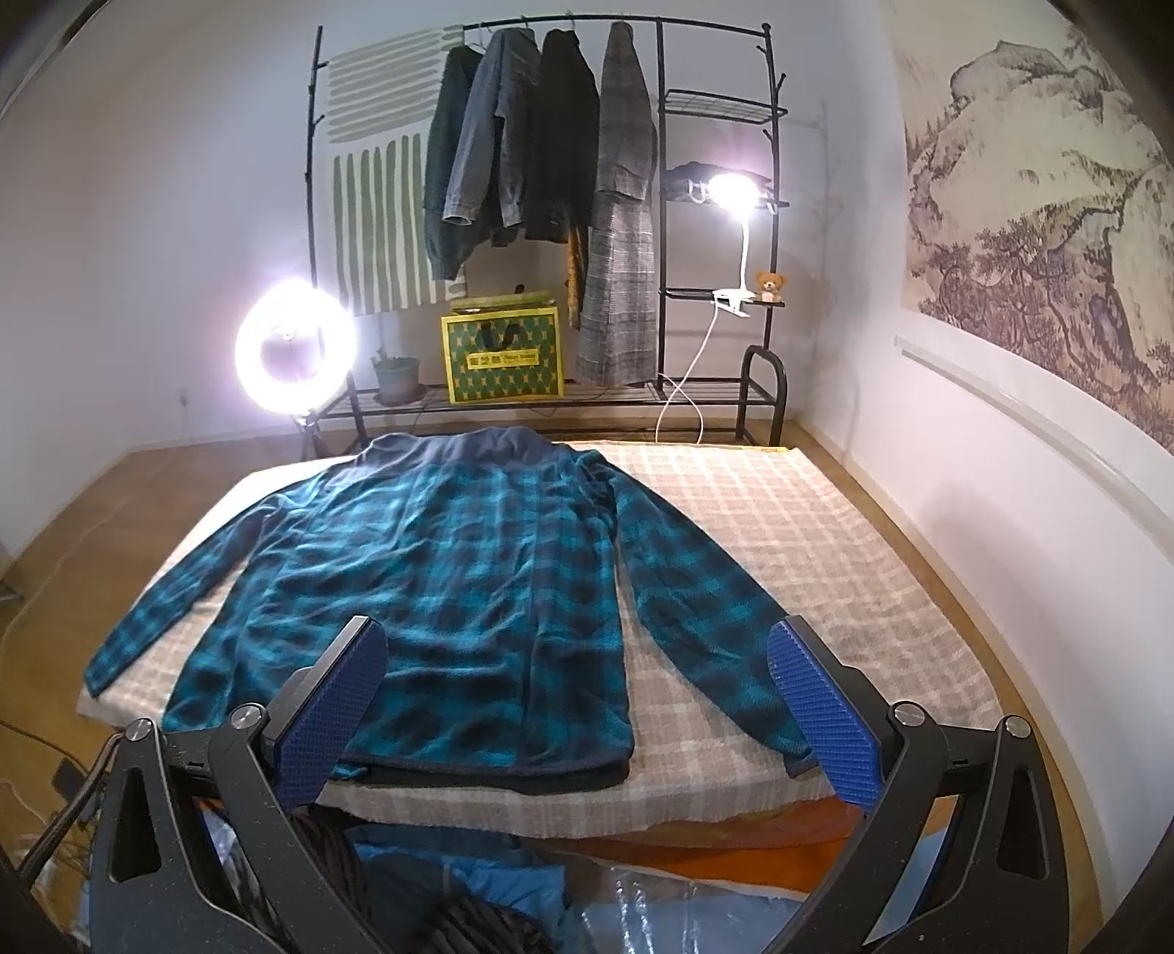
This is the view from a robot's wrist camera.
Find the checked mattress. Give the pixel, then the depth in millimetres. <778, 529>, 589 mm
clip lamp visible? True or false? True.
Give a pixel on the yellow box, and its distance along the optical axis in millimetres. <503, 357>, 1182 mm
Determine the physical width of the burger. No burger visible.
